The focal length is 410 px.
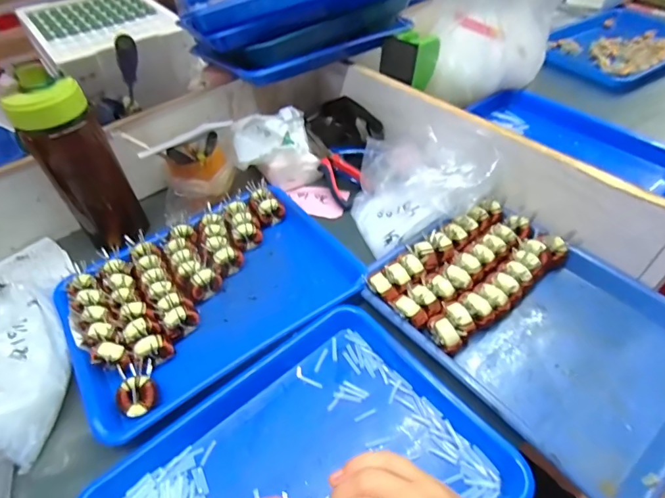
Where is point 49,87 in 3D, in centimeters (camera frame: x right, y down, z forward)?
(-31.4, -18.0, 43.7)

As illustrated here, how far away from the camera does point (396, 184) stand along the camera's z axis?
572mm

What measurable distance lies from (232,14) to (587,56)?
0.76 meters

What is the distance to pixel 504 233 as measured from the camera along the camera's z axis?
1.705ft

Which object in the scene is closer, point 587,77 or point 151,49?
point 151,49

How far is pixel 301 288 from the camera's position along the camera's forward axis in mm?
519

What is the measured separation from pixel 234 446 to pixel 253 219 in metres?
0.29

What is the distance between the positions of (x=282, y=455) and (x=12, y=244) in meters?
0.48

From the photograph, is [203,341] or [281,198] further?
[281,198]

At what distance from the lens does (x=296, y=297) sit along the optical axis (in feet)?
1.68

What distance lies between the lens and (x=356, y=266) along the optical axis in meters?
0.50

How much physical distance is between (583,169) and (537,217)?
8.3 centimetres

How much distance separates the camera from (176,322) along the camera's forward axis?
449mm

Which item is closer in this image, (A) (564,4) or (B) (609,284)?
(B) (609,284)

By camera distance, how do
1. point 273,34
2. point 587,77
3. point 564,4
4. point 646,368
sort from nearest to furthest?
point 646,368 → point 273,34 → point 587,77 → point 564,4

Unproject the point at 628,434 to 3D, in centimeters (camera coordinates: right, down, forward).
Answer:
(27.7, 17.4, 39.4)

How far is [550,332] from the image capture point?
469 mm

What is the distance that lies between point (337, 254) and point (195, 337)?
201mm

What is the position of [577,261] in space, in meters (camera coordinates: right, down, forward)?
(0.299, 0.015, 0.511)

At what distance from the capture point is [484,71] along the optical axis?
2.289 feet

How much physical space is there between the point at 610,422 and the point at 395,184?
13.99 inches

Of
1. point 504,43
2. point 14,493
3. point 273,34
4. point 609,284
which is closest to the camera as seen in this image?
point 14,493

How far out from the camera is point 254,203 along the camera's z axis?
1.936 feet
